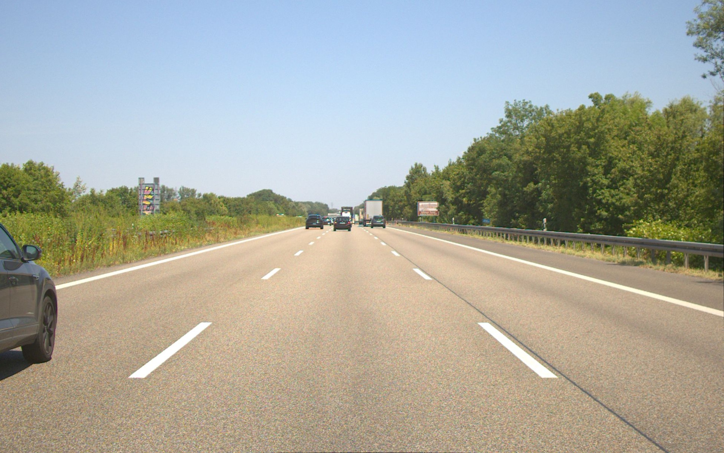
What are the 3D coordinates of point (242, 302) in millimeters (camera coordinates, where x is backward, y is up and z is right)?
(-22266, -1386, -2014)

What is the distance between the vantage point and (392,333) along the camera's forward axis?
16547mm

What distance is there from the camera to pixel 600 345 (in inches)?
599

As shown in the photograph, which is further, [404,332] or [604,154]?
[604,154]

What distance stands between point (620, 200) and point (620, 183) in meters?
1.26

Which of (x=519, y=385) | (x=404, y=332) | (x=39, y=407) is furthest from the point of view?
(x=404, y=332)

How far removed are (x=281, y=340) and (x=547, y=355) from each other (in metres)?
3.36

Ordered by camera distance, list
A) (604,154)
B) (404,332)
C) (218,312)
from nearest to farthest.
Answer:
(404,332), (218,312), (604,154)

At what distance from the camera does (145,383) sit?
461 inches

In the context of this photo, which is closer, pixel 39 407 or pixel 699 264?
pixel 39 407

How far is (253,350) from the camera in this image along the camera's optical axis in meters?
14.5

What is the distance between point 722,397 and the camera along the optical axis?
1099cm

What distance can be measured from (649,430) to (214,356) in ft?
19.3

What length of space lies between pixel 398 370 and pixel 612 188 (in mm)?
54817

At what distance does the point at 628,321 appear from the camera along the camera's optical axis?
18.7 meters

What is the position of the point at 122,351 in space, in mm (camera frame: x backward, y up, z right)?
(-14340, -1430, -2635)

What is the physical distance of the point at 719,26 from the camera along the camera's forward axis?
120ft

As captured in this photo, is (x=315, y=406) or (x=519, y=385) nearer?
(x=315, y=406)

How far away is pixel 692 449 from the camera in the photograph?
28.2 ft

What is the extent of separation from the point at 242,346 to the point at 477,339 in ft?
9.74

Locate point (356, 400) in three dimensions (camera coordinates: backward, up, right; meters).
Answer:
(-10.69, -1.47, -0.03)

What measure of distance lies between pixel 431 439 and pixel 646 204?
48830 mm

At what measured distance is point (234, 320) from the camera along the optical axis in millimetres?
18347
